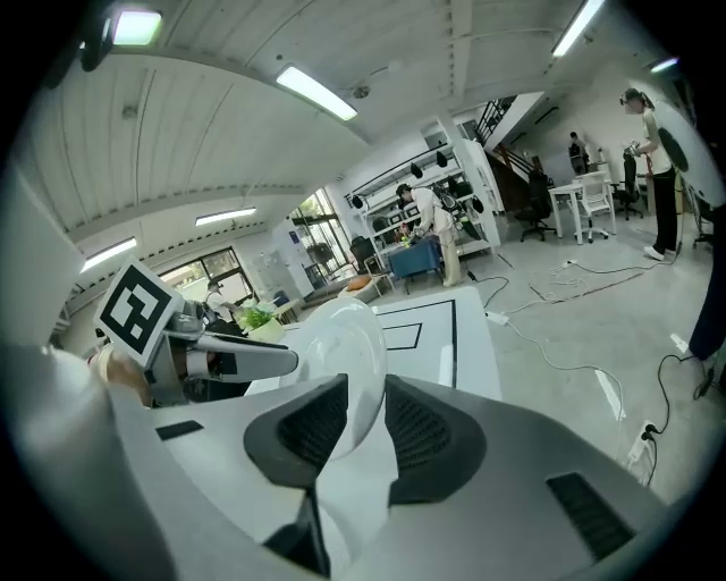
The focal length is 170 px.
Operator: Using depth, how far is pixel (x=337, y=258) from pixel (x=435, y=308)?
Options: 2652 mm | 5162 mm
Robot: 5162 mm
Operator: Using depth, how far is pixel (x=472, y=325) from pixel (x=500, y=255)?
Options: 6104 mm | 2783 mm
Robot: 2783 mm
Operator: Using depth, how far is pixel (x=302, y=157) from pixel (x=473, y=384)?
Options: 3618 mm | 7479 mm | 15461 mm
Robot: 3618 mm
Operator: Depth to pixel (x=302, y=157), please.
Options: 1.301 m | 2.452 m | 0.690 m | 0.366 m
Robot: 2.452 m
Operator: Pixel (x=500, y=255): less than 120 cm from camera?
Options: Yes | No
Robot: No
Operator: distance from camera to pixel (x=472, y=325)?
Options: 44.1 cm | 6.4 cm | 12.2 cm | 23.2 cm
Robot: 23.2 cm
